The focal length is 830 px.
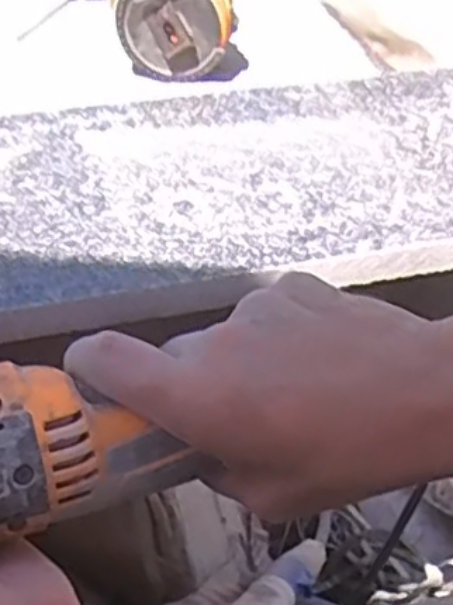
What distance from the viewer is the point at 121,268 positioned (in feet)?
1.174

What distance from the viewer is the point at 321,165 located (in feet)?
1.405

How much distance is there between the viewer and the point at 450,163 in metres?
0.435

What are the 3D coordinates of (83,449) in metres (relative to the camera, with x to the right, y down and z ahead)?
(-0.053, 0.055, 0.302)

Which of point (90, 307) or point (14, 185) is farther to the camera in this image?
point (14, 185)

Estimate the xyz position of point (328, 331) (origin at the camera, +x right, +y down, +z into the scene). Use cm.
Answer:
(3.9, 1.1, 32.1)

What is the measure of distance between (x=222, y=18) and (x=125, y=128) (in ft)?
0.346

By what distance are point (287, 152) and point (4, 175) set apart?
14.1 centimetres

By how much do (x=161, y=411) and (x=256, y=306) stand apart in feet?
0.189

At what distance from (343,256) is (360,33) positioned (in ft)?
6.315

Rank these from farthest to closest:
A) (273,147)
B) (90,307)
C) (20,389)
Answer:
(273,147) > (90,307) > (20,389)

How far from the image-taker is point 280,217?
39.1 centimetres

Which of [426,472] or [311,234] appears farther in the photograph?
[311,234]

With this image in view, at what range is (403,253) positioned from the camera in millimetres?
381

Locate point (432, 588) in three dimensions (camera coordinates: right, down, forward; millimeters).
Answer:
(233, 321, 904)

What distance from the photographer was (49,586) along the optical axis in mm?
302

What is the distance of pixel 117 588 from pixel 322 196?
730 millimetres

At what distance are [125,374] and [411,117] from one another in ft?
0.795

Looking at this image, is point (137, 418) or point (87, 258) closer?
point (137, 418)

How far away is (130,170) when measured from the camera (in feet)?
1.361

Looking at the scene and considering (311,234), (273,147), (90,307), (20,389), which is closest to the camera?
(20,389)

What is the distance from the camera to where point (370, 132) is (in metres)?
0.455

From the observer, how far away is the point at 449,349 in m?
0.310
